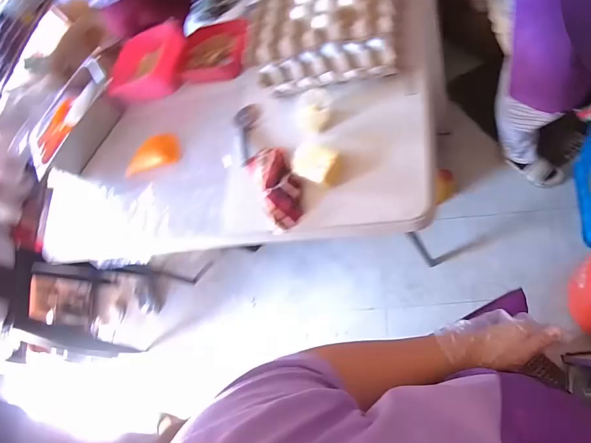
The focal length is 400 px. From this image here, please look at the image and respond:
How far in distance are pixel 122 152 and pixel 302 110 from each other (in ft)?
1.98

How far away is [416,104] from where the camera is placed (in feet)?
2.35

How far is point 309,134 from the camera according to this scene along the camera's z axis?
0.77 meters

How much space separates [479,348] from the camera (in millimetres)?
394

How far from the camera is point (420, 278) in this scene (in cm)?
127.5

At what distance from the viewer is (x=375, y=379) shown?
0.40 meters

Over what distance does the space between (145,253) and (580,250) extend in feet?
4.50

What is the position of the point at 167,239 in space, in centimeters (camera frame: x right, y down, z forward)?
(-29.7, 3.5, 88.8)

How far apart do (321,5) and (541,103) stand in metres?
0.61

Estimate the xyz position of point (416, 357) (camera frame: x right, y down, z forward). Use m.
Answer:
(0.126, 0.147, 0.402)

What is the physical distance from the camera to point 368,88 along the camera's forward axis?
0.77m

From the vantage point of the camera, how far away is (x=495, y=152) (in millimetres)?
1323

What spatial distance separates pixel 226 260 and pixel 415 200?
3.823ft

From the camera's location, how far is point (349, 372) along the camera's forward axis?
40.8cm

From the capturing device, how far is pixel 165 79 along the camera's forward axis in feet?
3.37

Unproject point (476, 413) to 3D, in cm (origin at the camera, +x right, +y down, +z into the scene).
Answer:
(10.5, 11.9, 20.8)

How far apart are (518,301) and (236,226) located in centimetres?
54.4

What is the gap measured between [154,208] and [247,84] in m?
0.36
